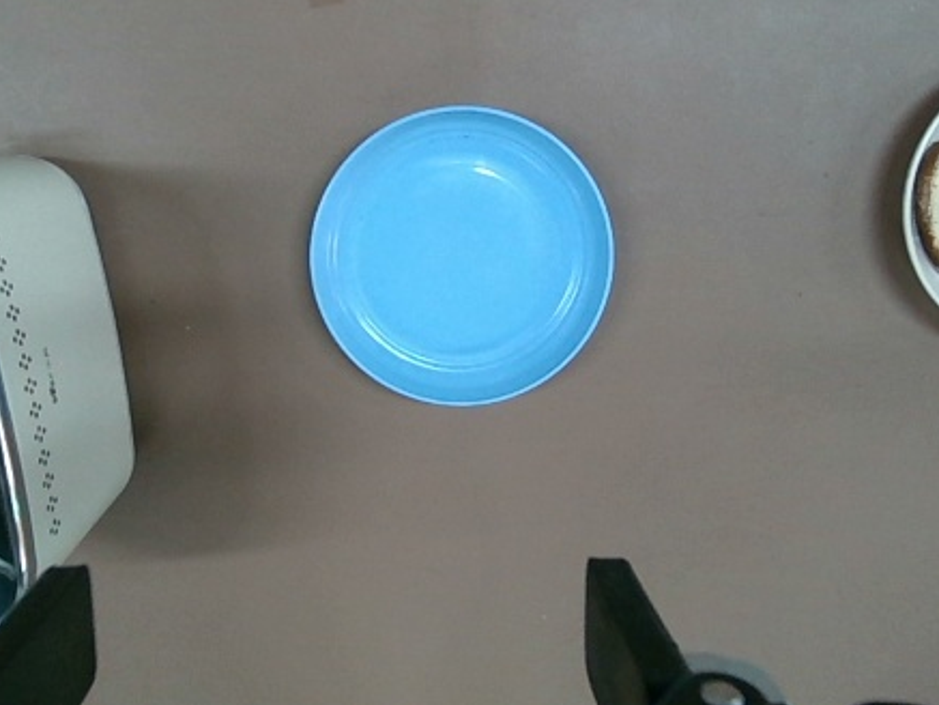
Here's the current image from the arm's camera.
Tell me how wide the blue plate at (460, 243) is.
1: 19.9 centimetres 2: 11.5 centimetres
Answer:
1
